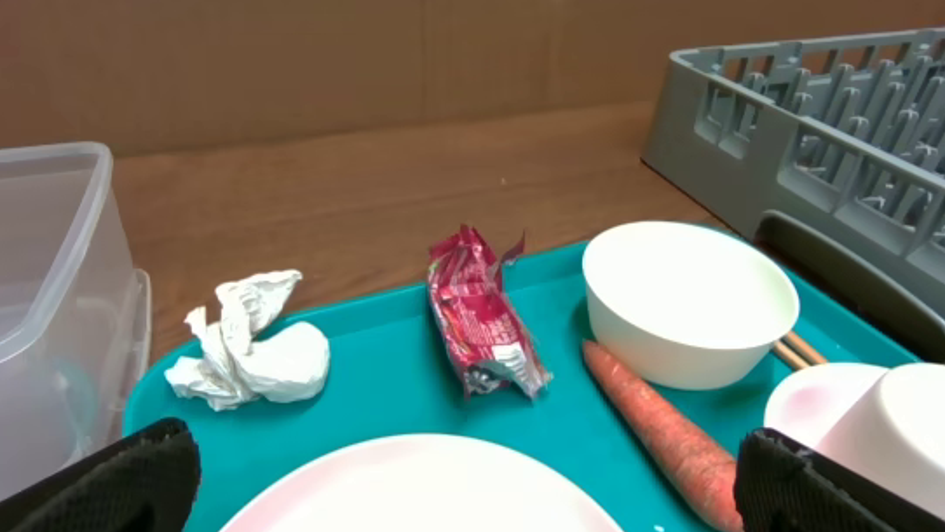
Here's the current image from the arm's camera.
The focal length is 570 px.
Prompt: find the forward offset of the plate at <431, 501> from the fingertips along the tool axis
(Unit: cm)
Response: 10.4 cm

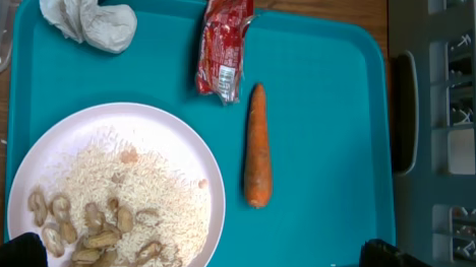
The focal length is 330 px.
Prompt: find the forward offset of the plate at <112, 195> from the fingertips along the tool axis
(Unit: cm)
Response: 17.1 cm

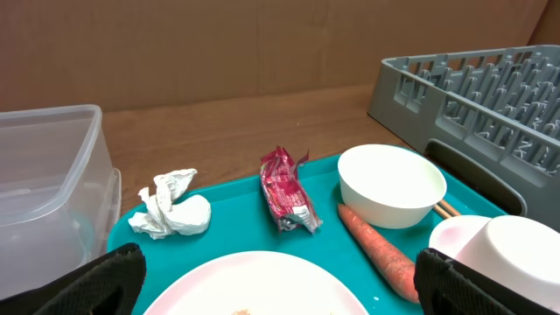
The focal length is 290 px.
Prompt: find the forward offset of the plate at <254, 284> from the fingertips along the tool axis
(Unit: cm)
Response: 10.4 cm

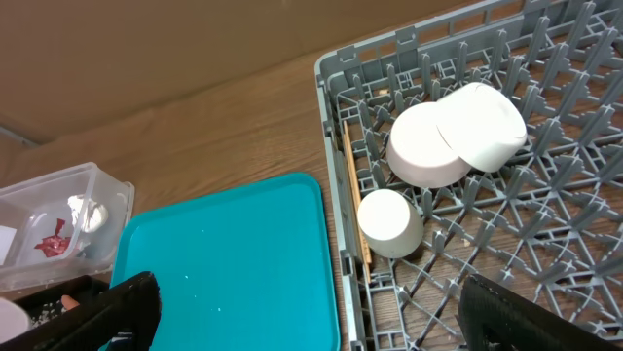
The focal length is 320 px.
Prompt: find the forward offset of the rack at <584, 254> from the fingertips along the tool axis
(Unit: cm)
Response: 21.4 cm

